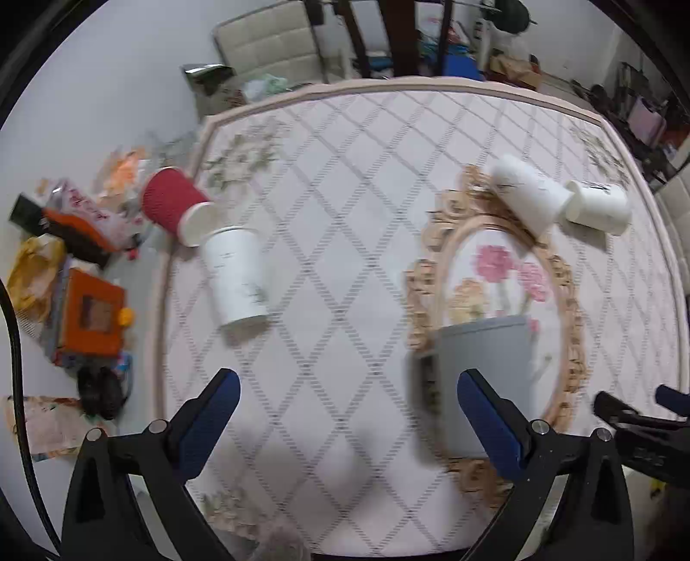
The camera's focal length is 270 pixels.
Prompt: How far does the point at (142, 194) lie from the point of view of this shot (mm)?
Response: Maybe 259 millimeters.

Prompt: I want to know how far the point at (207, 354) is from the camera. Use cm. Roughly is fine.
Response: I'd say 27 centimeters.

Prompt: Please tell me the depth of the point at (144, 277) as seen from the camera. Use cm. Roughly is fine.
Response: Looks like 33 centimeters.

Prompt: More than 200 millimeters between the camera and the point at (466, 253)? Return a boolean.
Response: true

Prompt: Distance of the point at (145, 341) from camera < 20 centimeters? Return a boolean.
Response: false

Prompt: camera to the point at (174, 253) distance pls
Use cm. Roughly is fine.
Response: The point at (174, 253) sits about 32 centimeters away.

